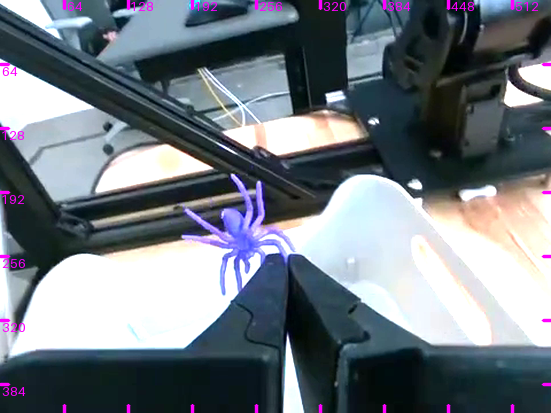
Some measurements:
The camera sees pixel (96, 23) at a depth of 2119 mm.
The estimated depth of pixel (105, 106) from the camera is 247 mm.
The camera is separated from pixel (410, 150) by 313 mm.
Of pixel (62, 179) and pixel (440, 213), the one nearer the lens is pixel (440, 213).
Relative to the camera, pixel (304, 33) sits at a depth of 644 mm.
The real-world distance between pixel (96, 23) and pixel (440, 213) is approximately 2435 mm.
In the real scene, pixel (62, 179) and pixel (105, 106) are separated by 2179 mm, point to point.
